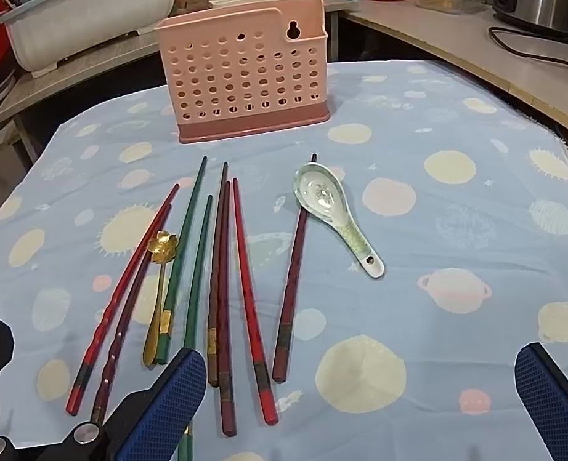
Camera-wise, point (207,110) or point (356,456), which is closer?
Answer:
point (356,456)
How far from the camera would you say point (289,90) is? I need it in centimeters.
Answer:
42 cm
Which one's nearer, point (238,36) or point (212,346)?
Answer:
point (212,346)
From the camera's point of view, is point (507,301) more than 13 cm away? Answer yes or no.
Answer:
yes
depth from camera for point (286,443)
I need it in centimeters.
Answer:
19 cm
how far apart point (356,456) and point (289,90)
I need it in centimeters.
Answer:
37 cm
Let me check the distance from point (207,110) to point (238,36). I need it in centimeters.
Answer:
9 cm
